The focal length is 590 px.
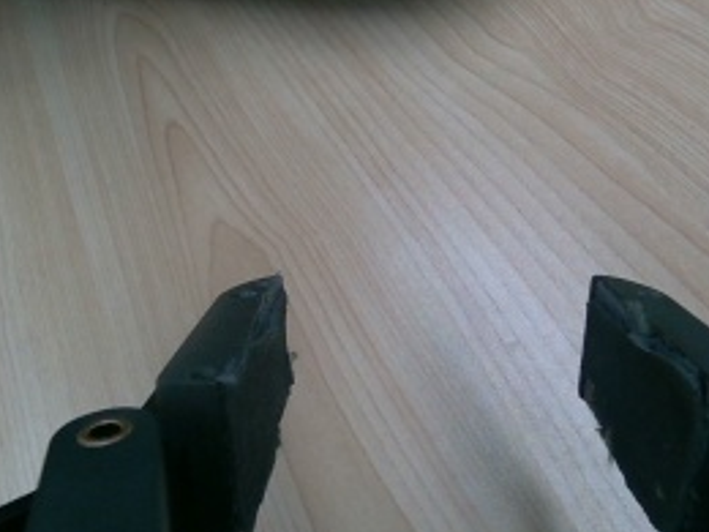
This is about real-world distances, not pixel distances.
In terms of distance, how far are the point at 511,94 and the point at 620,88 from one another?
0.124ft

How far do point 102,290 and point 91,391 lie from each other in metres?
0.037

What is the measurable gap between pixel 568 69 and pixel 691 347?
0.167 metres

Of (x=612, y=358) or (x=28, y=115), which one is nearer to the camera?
(x=612, y=358)

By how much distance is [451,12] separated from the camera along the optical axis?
0.245 meters

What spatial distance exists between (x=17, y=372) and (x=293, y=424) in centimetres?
9.8

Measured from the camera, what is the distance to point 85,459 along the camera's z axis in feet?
0.210

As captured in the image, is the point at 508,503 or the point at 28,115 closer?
the point at 508,503

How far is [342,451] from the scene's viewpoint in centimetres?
16.0

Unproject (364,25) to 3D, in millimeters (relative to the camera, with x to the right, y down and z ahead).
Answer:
(4, -100, 252)

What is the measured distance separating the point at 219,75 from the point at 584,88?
147mm

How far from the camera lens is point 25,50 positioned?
0.968 ft

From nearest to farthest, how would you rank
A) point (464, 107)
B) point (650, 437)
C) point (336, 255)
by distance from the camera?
point (650, 437) → point (336, 255) → point (464, 107)

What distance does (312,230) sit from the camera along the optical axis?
0.201 m

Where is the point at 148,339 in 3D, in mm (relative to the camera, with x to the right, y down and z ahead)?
(-66, 24, 193)

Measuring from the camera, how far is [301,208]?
207mm

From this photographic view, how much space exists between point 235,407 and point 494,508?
9.9 cm

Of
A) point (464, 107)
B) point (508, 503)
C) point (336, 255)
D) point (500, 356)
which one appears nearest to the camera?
point (508, 503)

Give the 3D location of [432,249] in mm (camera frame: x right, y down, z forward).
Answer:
(25, -5, 187)

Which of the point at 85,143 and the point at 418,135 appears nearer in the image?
the point at 418,135

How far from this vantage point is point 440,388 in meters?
0.163

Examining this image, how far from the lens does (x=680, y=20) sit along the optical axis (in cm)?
21.6

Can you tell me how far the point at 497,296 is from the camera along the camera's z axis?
6.85 inches
